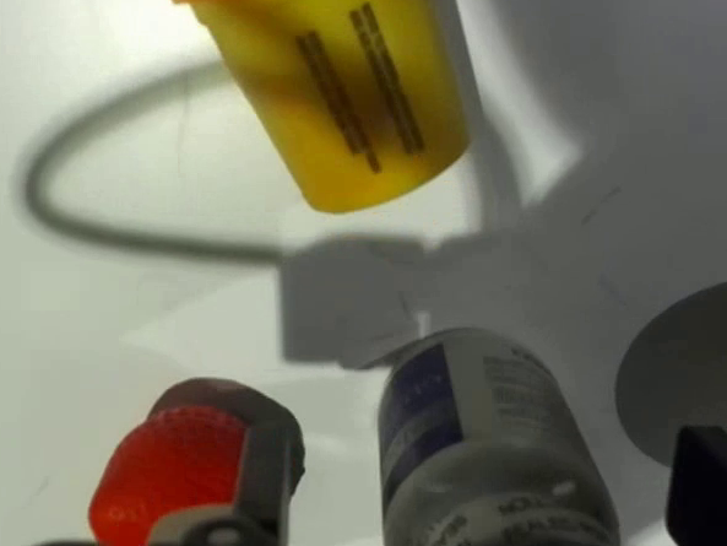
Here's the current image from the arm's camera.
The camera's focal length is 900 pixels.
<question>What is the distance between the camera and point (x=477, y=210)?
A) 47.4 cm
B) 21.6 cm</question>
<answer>B</answer>
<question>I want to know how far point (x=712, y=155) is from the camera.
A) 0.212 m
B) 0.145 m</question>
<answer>A</answer>
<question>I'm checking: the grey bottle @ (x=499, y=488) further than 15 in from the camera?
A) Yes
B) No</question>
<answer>B</answer>
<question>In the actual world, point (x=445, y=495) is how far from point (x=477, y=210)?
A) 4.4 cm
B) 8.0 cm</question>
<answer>B</answer>
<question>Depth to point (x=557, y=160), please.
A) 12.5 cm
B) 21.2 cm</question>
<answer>B</answer>
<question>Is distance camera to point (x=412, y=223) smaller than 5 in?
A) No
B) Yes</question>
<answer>A</answer>
